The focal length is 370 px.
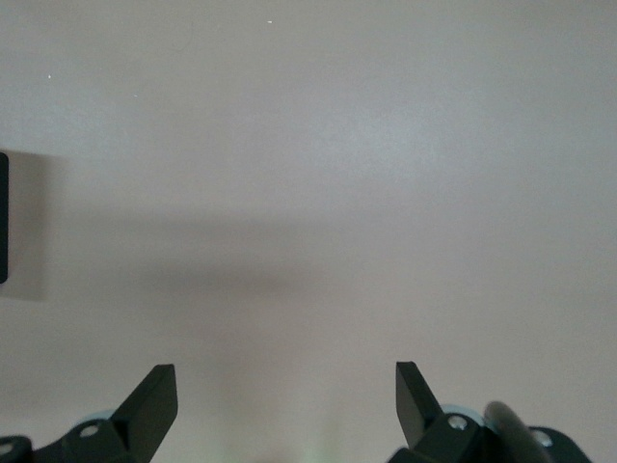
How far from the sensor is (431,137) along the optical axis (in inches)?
23.23

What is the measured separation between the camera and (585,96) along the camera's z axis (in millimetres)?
573

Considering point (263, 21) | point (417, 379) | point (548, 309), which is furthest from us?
point (548, 309)

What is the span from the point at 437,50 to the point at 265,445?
73.6 centimetres

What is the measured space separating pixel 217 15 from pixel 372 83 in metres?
0.262

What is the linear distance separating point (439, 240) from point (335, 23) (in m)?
0.379

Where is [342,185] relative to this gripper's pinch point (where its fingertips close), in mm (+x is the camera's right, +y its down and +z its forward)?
(62, -136, 442)

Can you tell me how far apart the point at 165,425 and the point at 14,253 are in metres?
0.683

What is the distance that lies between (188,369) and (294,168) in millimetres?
403

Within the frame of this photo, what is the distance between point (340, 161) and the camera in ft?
1.970

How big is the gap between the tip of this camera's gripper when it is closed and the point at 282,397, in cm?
55.8

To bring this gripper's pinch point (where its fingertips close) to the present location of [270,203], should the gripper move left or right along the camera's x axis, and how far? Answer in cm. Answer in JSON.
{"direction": "left", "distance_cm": 5.6}

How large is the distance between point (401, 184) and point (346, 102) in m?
0.157

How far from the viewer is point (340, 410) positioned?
26.29 inches

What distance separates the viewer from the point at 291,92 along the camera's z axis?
23.08 inches

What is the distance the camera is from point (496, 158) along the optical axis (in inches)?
23.30

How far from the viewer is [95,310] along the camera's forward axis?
653 millimetres

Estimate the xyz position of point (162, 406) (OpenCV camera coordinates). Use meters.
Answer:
(-0.054, 0.064, 0.136)

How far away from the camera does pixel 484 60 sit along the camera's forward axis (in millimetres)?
570

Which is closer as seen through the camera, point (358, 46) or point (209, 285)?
point (358, 46)

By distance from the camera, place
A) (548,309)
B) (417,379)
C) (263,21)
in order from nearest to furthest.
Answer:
1. (417,379)
2. (263,21)
3. (548,309)

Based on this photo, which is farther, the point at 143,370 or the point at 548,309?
the point at 143,370

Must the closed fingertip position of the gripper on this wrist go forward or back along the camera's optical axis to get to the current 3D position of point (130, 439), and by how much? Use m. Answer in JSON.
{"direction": "back", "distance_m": 0.049}

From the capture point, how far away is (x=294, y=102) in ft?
1.932

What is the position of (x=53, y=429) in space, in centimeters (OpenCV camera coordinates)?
(-48.2, 36.8, 69.2)

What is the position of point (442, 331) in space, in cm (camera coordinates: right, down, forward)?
(22.7, 16.9, 63.8)

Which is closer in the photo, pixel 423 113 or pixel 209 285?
pixel 423 113
